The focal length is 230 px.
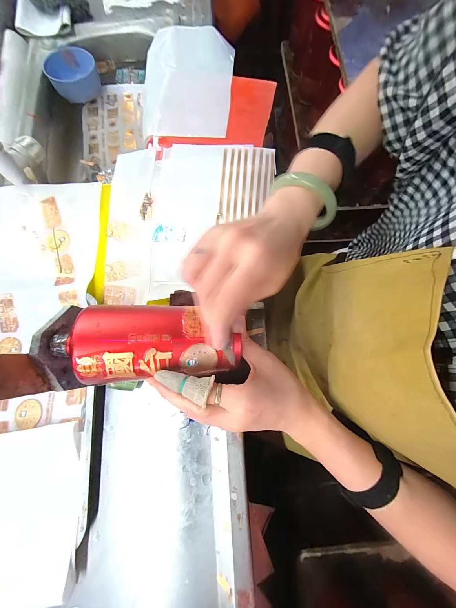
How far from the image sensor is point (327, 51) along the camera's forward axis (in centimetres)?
54.7

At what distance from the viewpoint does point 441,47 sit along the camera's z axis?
0.184 m

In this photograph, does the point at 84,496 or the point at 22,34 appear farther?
the point at 22,34

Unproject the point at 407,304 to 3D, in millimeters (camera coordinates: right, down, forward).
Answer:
(127, 0, 162)

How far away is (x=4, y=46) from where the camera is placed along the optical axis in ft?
1.663

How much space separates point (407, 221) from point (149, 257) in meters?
0.357

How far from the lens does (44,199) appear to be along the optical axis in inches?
16.24

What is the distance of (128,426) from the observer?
33.1cm

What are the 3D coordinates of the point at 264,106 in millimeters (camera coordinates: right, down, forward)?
(71, -382, 442)

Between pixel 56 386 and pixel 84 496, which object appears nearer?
pixel 56 386

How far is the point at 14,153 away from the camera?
1.270 feet

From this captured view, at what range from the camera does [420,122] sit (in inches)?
7.83

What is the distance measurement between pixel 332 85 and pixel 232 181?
14.64 inches

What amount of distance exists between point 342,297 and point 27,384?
324 millimetres

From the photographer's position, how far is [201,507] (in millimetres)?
304

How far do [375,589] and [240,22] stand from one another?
1.578 m

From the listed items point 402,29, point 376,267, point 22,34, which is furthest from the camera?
point 22,34

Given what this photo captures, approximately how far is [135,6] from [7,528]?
3.569ft

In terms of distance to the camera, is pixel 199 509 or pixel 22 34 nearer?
pixel 199 509

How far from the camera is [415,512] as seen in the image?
223 mm

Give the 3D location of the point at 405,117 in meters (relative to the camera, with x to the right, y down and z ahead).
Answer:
(0.170, -0.179, 0.219)

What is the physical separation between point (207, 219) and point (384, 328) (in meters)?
0.309

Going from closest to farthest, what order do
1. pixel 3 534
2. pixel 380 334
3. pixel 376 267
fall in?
pixel 380 334 → pixel 376 267 → pixel 3 534
